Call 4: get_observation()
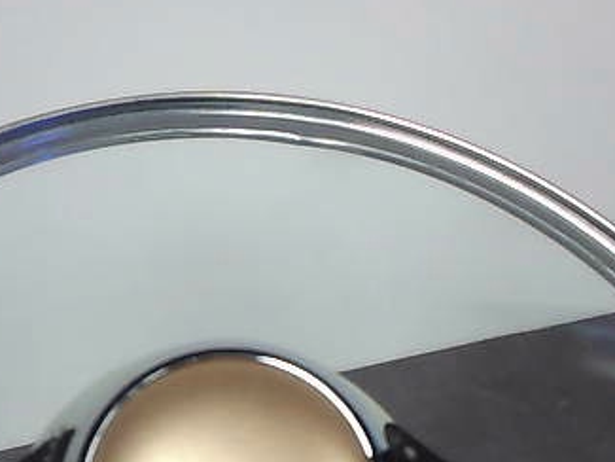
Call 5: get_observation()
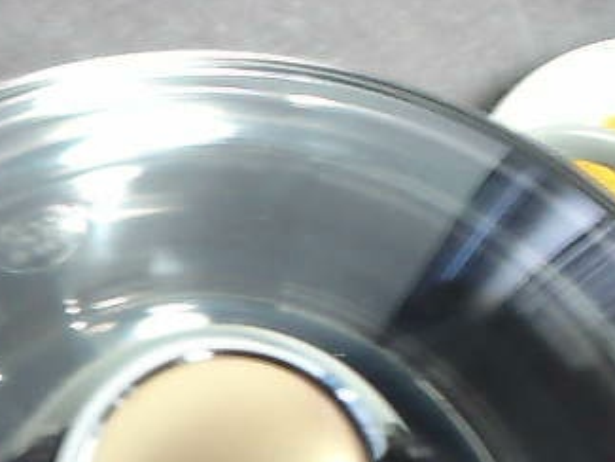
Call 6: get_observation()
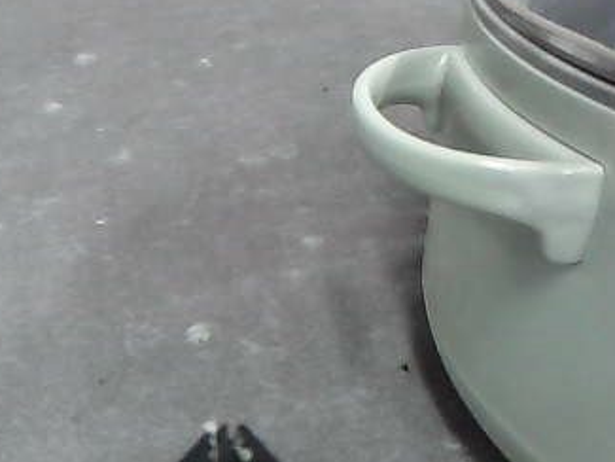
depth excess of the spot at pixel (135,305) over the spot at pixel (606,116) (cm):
16
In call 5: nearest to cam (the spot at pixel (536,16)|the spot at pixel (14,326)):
spot at pixel (14,326)
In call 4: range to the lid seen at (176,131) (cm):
28
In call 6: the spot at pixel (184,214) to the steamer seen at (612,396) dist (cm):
24
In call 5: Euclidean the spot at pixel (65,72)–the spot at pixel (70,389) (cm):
8
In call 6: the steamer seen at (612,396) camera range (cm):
20
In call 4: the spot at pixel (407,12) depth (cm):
79
